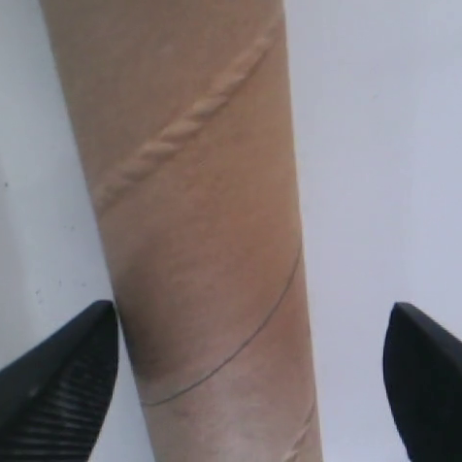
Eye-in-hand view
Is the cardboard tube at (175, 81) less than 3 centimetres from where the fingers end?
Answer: No.
